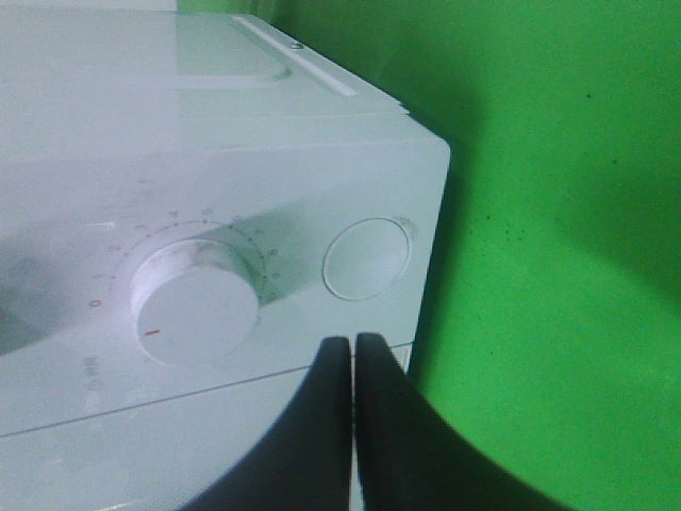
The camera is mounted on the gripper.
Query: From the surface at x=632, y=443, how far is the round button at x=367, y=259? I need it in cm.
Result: 9.5 cm.
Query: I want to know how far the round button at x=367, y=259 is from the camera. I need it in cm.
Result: 19.0 cm.
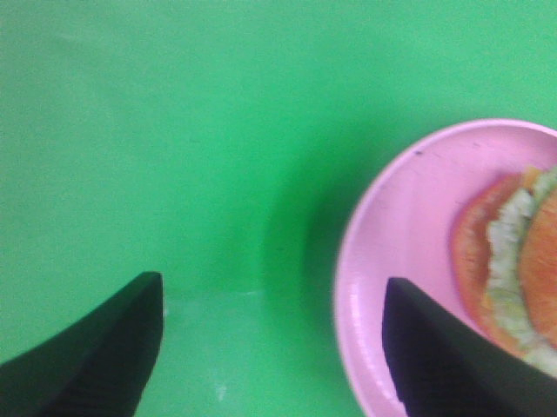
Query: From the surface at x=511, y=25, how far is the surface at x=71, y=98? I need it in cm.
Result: 26.4 cm.
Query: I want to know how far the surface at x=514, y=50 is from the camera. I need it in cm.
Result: 27.4 cm.
